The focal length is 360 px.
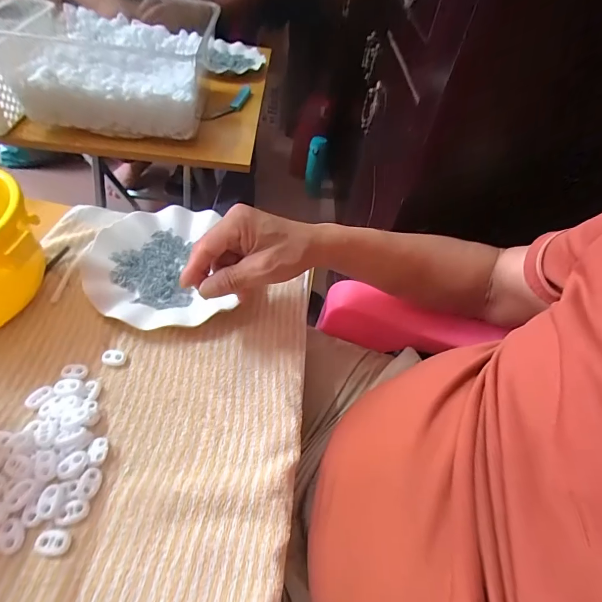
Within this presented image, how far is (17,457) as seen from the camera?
281 millimetres

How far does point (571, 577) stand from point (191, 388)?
0.291 meters

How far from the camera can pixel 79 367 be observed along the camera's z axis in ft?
1.101

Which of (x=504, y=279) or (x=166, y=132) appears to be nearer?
(x=504, y=279)

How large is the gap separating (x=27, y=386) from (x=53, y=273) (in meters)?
0.140

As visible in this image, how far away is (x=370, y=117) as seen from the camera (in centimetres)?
67.0

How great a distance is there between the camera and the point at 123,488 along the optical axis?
0.931ft

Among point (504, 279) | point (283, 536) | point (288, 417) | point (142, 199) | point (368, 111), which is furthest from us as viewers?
point (142, 199)

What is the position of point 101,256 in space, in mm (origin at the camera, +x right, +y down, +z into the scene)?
(-228, -51, 416)

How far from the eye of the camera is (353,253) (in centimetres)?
36.0

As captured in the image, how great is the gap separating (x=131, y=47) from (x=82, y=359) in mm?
588

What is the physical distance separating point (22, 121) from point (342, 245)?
1.928 feet

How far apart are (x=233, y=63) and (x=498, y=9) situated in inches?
24.49

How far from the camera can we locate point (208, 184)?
1.132m

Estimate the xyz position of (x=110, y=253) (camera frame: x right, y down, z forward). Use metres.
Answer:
(-0.223, -0.056, 0.423)

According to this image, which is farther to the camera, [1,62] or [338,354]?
[1,62]

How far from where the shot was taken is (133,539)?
265 mm

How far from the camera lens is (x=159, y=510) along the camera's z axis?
0.276 metres

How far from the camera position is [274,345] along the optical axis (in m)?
0.384

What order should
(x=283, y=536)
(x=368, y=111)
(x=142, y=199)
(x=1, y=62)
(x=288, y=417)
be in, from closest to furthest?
(x=283, y=536) → (x=288, y=417) → (x=1, y=62) → (x=368, y=111) → (x=142, y=199)

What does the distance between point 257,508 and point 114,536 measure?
0.105 m

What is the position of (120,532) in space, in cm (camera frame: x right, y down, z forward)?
(-13.3, 17.0, 26.7)

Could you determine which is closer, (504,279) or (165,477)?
(165,477)
